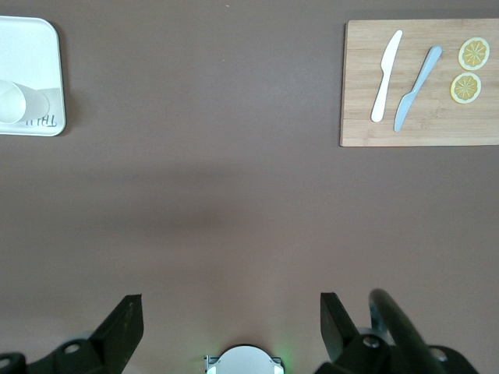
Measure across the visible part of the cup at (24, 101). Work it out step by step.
True span ≈ 6.2 cm
Edge pixels: (24, 86), (24, 120)
Span in pixels = 120 − 86 = 34 px
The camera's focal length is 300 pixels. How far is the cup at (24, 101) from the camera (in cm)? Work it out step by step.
Depth = focal length × true span / span in pixels = 300 × 6.2 / 34 = 54.7 cm
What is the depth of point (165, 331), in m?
0.713
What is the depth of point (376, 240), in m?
0.670
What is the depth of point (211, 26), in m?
0.579
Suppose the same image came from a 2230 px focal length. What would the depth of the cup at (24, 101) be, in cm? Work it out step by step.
Depth = focal length × true span / span in pixels = 2230 × 6.2 / 34 = 406.6 cm
